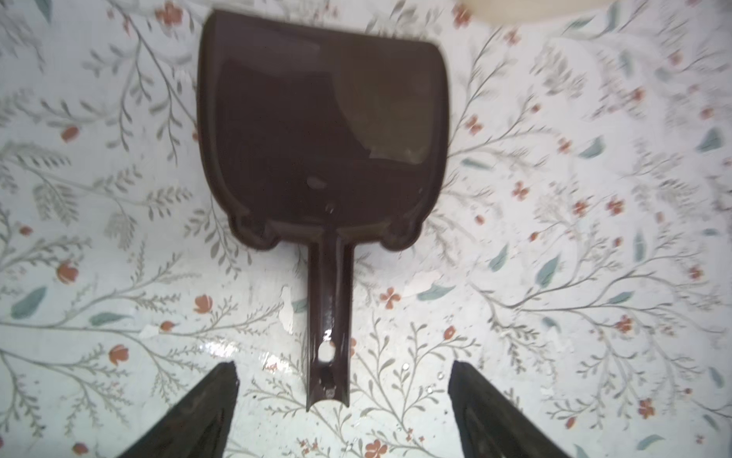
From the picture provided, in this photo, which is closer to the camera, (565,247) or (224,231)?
(224,231)

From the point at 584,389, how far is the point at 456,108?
24.4 centimetres

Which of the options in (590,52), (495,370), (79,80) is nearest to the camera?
(79,80)

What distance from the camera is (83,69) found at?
5.85 inches

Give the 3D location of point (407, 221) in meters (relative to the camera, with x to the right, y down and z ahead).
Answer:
(0.028, -0.005, 0.187)

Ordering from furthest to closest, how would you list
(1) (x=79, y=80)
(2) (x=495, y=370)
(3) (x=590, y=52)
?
(3) (x=590, y=52), (2) (x=495, y=370), (1) (x=79, y=80)

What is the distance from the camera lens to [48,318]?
0.472ft

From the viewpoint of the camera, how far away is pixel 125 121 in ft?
0.506

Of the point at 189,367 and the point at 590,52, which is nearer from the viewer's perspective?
the point at 189,367

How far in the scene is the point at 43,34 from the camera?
14.3 cm

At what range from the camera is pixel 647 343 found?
0.252 metres

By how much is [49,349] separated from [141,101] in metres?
0.155

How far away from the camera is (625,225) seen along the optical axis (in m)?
0.247

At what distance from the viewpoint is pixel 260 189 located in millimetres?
155

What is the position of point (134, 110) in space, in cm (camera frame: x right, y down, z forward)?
(-14.9, -7.2, 15.6)

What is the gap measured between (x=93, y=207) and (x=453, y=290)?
251 millimetres

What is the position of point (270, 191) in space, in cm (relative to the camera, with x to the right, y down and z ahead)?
(-6.0, -2.2, 15.7)

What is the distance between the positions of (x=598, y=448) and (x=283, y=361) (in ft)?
0.905

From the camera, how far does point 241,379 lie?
171 mm

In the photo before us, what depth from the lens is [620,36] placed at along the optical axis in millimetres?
245

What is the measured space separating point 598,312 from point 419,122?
0.216 metres

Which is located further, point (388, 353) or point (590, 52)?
point (590, 52)

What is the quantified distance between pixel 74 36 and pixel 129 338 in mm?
182
